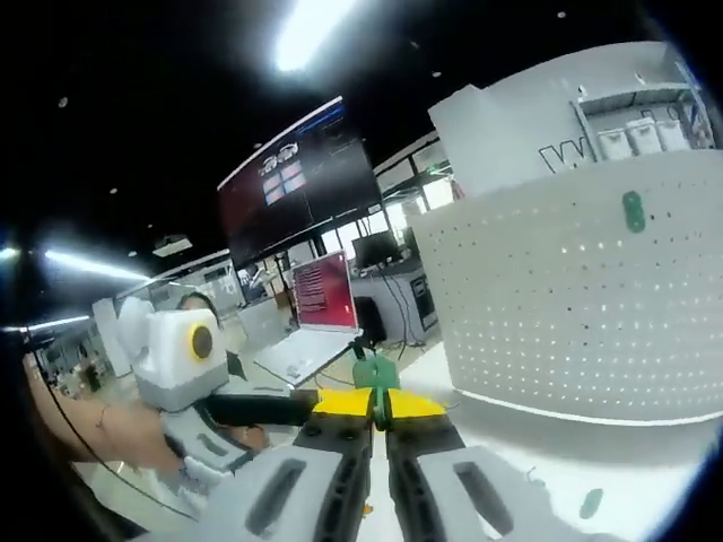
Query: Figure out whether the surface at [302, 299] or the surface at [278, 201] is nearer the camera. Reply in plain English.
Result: The surface at [278, 201].
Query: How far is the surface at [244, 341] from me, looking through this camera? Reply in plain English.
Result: Maybe 152.5 in.
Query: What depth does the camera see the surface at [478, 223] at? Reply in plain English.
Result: It's about 12.1 in away.
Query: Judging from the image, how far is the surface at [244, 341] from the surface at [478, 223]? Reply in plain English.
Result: The distance is about 181.0 in.
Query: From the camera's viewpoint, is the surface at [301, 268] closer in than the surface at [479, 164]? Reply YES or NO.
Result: YES
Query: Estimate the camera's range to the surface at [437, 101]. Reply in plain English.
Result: Approximately 92.1 in.
